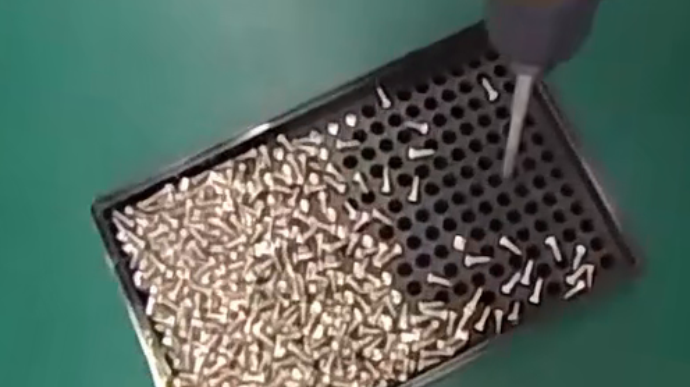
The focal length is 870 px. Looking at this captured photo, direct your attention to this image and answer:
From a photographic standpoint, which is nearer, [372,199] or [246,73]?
[372,199]

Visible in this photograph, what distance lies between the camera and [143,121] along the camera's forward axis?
0.389m

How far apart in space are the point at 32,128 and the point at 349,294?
0.633 feet

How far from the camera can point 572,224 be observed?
0.840 ft

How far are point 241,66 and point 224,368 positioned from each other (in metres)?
0.184

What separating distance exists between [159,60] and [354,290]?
0.180m

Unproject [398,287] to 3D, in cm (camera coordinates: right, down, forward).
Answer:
(1.6, 2.7, 25.1)

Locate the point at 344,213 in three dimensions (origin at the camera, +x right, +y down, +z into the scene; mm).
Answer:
(0, 6, 256)

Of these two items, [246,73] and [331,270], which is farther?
[246,73]

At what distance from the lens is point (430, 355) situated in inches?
9.62

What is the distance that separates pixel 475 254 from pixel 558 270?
0.025m

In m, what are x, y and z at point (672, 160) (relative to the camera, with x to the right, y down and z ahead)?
(0.134, -0.013, 0.353)

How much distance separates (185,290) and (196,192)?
1.17 inches

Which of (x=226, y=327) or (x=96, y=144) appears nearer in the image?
(x=226, y=327)

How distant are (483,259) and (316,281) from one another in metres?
0.049

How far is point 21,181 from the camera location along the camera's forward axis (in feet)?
1.234

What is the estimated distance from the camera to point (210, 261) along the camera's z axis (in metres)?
0.249

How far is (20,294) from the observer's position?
37.0 cm

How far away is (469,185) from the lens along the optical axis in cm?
26.0

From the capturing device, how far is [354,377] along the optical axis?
0.792 ft

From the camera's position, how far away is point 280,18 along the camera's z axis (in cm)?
38.4
